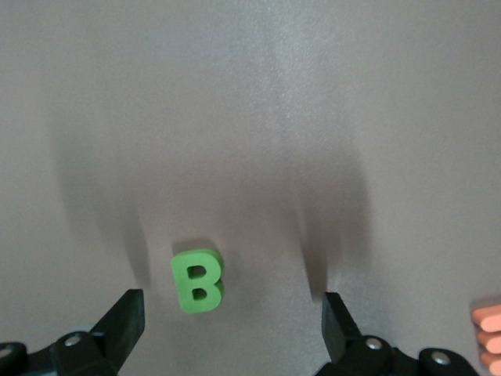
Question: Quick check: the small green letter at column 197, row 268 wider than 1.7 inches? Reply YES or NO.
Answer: NO

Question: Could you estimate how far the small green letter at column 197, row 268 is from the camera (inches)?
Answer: 6.2

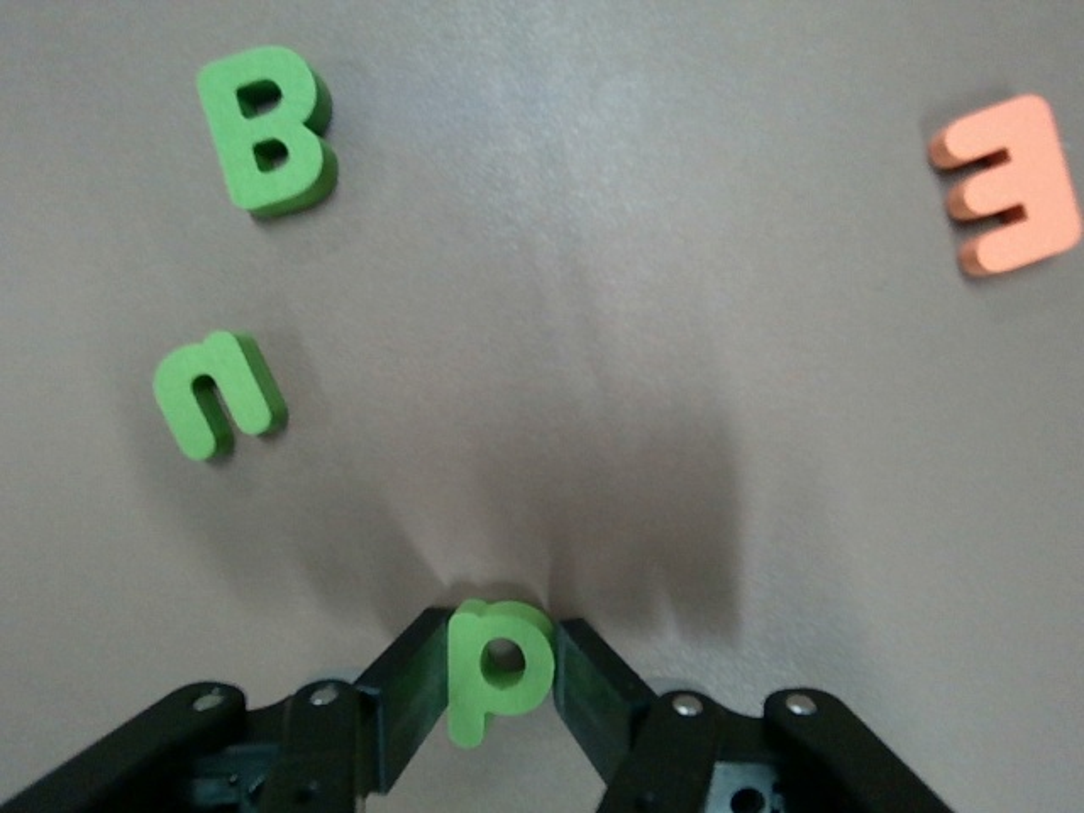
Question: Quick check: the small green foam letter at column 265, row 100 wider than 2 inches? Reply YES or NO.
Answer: NO

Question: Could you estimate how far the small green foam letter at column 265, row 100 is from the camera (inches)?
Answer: 5.6

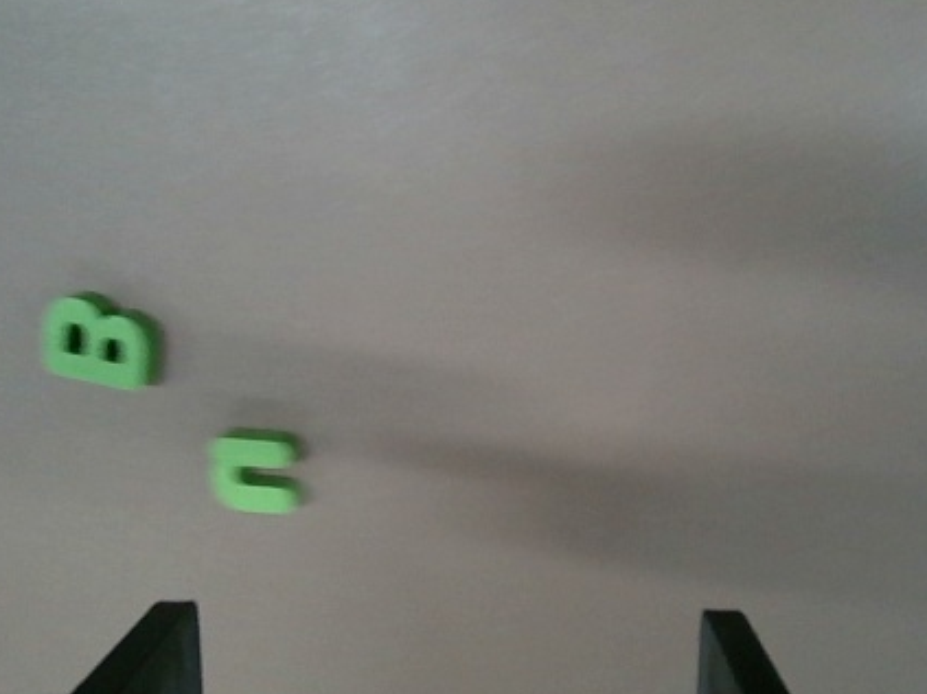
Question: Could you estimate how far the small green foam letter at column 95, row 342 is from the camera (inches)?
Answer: 9.6

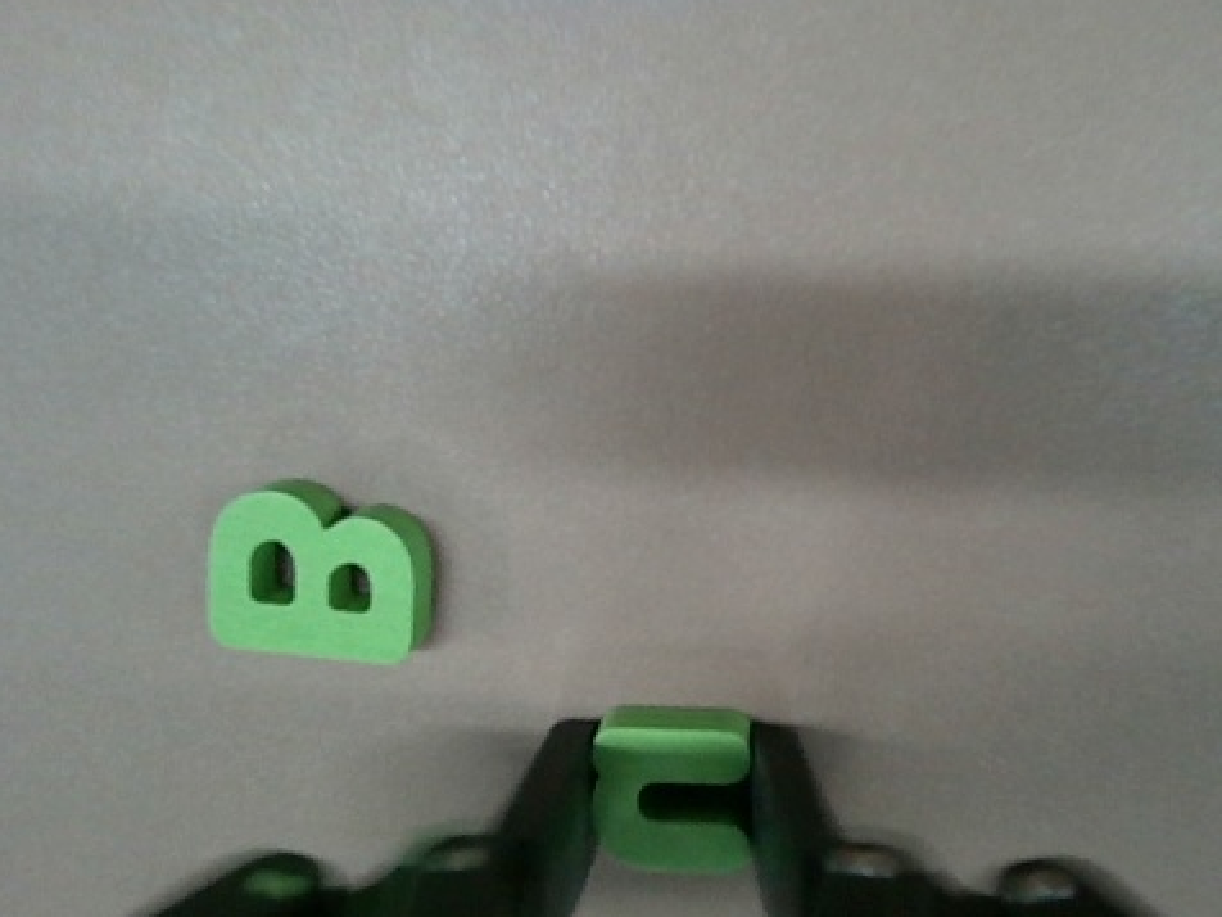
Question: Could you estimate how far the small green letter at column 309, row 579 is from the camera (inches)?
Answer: 5.7

